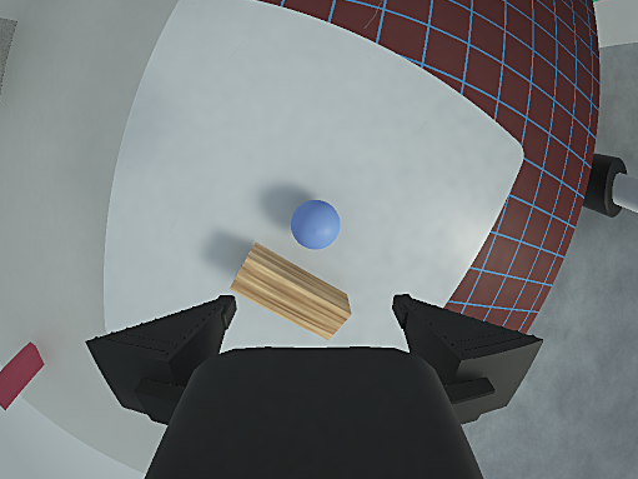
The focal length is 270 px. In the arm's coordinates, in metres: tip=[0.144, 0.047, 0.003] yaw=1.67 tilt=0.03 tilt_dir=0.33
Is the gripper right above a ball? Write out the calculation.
Ball: pixel (315, 224)
Going straight down, the gripper lands at: (313, 228)
Error right in the picture ≈ 0.002 m
Error up in the picture ≈ 0.004 m
Picture right, in the arm's axes = (cos(yaw), sin(yaw)) = (cos(1.67), sin(1.67)) = (-0.099, 0.995)
Picture up, in the arm's axes = (-sin(yaw), cos(yaw)) = (-0.995, -0.099)
Move = error right · picture right + error up · picture up = 0.002 · (-0.099, 0.995) + 0.004 · (-0.995, -0.099) = (-0.004, 0.002) m
New position = tip + move = (0.144, 0.047) + (-0.004, 0.002) = (0.140, 0.049) m
Length of the move = √((-0.004)² + 0.002²) = 0.004 m
Lined up (within 0.02 m)? 0.004 < 0.02, so yes
